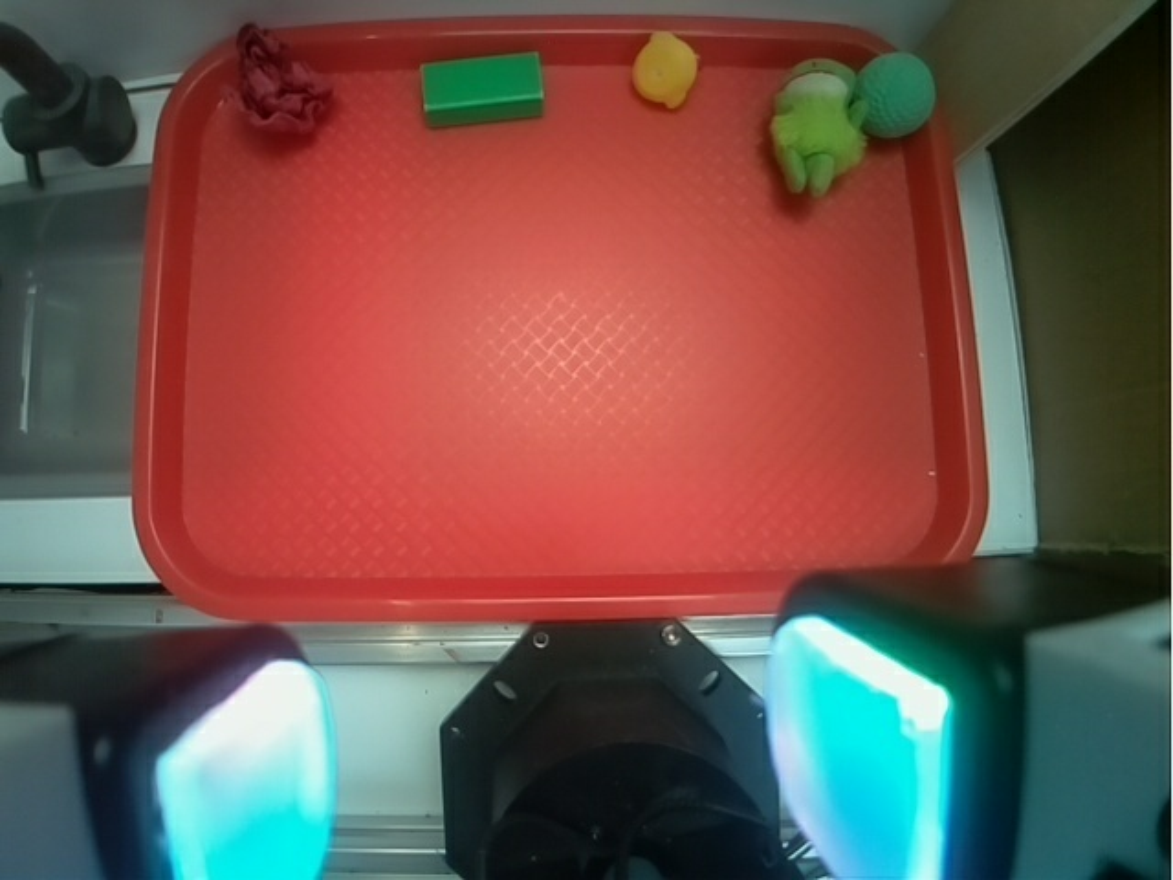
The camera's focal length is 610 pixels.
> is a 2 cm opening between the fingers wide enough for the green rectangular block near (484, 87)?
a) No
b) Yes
a
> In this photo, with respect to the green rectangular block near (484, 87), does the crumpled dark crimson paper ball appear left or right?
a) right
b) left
b
